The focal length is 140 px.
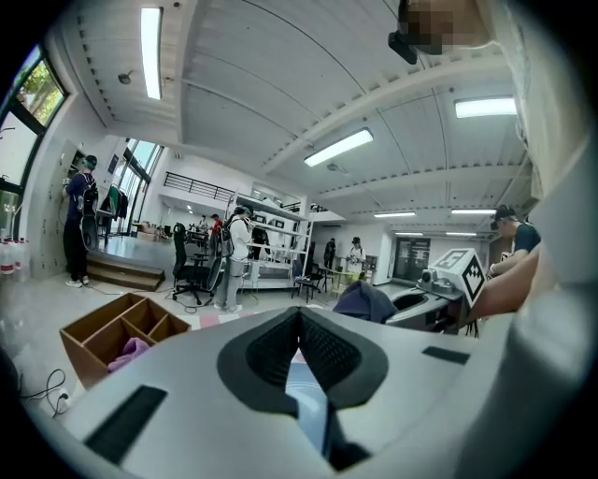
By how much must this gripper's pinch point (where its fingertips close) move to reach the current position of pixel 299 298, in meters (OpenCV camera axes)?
(0.026, 1.281, 2.804)

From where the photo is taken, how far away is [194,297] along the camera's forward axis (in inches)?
73.30

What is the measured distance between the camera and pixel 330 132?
185.3 cm

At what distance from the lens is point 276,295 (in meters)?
2.871

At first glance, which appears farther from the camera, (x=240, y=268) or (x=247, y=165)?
(x=247, y=165)

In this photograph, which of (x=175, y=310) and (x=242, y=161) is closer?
(x=175, y=310)

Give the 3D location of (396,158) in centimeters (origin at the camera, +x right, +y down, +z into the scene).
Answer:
(176.9, -141.5, 203.2)

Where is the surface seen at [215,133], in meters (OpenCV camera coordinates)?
(-1.515, -1.916, 2.026)

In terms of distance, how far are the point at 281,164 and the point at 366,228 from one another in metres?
3.937

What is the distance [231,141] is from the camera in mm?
2287

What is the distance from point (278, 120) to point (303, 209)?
2528 mm

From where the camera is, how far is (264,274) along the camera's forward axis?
3.316 metres

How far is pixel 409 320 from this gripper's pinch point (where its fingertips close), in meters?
0.154

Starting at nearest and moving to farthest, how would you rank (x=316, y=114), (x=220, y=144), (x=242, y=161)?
(x=316, y=114)
(x=220, y=144)
(x=242, y=161)

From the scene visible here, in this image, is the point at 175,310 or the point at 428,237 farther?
the point at 428,237

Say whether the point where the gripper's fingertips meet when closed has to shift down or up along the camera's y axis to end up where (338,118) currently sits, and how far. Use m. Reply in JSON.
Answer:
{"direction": "up", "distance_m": 1.580}

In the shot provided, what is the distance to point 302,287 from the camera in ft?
11.508

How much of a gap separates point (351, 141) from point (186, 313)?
10.159 ft

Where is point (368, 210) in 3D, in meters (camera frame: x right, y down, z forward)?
(2.517, -0.944, 4.676)

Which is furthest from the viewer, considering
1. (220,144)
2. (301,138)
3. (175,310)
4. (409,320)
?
(220,144)

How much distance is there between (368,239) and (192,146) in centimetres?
590.4

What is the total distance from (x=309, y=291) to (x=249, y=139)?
3.642 m

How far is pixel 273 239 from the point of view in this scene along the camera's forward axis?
524.5 cm

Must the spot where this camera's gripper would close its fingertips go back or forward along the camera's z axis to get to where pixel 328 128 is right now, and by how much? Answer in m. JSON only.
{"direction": "forward", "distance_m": 1.551}

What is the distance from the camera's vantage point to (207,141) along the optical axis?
2250mm

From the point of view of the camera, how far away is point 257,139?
2.230 m

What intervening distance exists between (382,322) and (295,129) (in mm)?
2532
